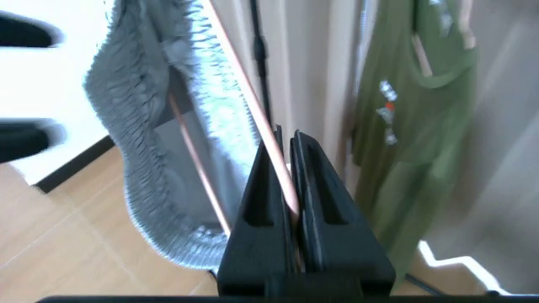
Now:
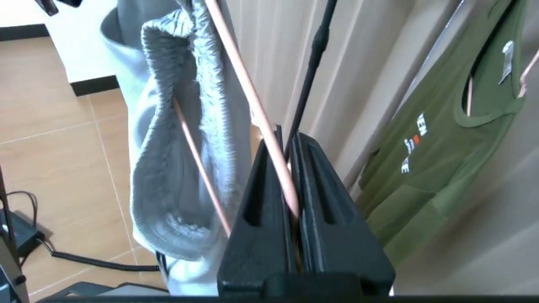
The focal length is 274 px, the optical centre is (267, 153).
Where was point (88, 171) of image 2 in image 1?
[90, 263]
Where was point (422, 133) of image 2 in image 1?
[392, 99]
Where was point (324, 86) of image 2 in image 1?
[280, 86]
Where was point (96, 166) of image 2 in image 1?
[96, 254]
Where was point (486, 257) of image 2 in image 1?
[493, 179]
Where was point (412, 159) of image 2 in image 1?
[395, 129]
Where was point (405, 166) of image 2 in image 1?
[390, 137]
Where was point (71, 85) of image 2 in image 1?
[34, 186]
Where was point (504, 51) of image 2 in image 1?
[434, 3]
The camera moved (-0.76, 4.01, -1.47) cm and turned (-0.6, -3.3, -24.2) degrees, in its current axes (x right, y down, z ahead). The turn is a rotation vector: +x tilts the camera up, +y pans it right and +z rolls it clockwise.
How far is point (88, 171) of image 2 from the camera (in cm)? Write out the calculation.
Same point in image 1: (90, 263)
Lens distortion: small
Without the rotation = (90, 263) rotated by (0.6, 3.3, 24.2) degrees = (84, 180)
Shift in y = 180 - 171 = 9 px, too small to triangulate
Depth by eye ~ 118.9 cm
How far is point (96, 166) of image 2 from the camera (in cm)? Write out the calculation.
Same point in image 1: (96, 254)
Lens distortion: small
Without the rotation = (96, 254) rotated by (0.6, 3.3, 24.2) degrees = (93, 175)
Shift in y = 175 - 166 = 9 px, too small to triangulate
Depth by eye ~ 120.9 cm
